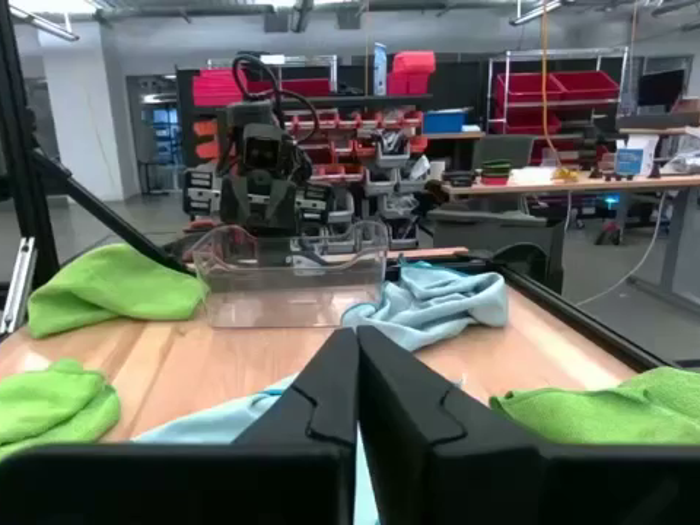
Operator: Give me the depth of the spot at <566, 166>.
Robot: 3.01 m
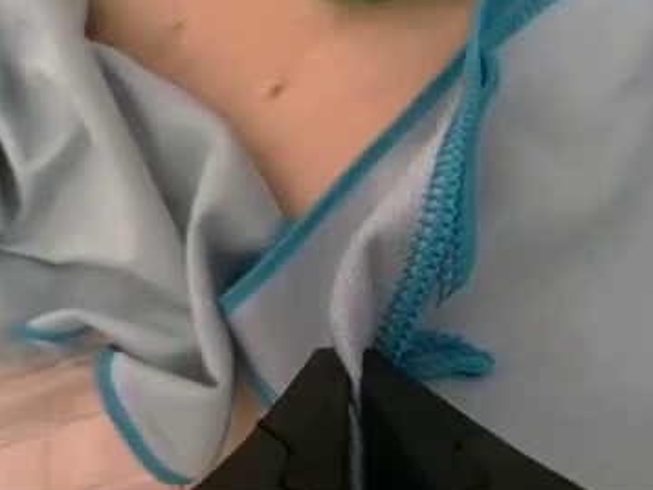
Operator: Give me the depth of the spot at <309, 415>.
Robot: 0.08 m
